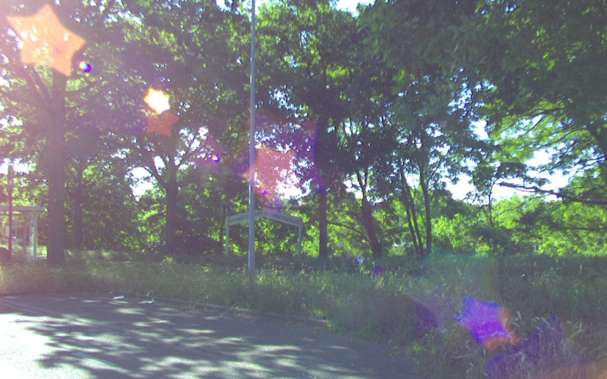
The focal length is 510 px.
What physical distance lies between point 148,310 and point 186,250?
1680cm

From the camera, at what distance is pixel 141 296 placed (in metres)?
11.6

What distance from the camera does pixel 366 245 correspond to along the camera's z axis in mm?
31120

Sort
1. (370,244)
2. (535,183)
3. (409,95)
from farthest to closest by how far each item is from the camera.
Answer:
(370,244) → (535,183) → (409,95)

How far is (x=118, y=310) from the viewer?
10.2 metres

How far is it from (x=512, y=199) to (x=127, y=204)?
5261 centimetres

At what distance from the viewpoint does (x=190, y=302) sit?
415 inches

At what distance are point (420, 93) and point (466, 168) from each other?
55.8 ft

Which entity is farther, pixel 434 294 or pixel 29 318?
pixel 29 318

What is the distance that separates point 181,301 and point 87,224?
2571 centimetres

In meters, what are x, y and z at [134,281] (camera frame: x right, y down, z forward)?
(-4.38, 2.31, 13.27)

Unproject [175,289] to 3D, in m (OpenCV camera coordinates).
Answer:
(-2.79, 2.14, 11.18)

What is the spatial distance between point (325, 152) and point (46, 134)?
33.1ft

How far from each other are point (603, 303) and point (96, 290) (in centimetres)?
1110

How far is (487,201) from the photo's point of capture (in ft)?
83.3

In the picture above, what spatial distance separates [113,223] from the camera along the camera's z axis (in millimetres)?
32897

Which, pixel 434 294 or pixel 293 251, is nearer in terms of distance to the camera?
pixel 434 294

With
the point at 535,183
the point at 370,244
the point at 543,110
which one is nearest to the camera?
the point at 535,183

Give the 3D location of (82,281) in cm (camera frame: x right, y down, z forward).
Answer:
(-575, 235, 1335)

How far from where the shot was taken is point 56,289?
12827 millimetres

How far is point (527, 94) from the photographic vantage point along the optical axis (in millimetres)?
8203

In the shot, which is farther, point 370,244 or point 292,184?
point 370,244

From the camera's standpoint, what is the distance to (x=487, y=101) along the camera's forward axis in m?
6.84
